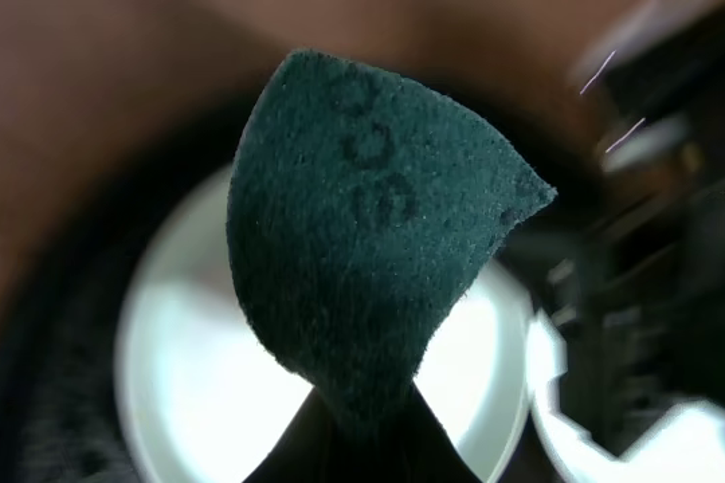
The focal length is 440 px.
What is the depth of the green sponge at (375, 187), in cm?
7.5
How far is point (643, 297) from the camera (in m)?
0.126
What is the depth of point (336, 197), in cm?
7.0
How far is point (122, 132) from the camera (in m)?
0.197
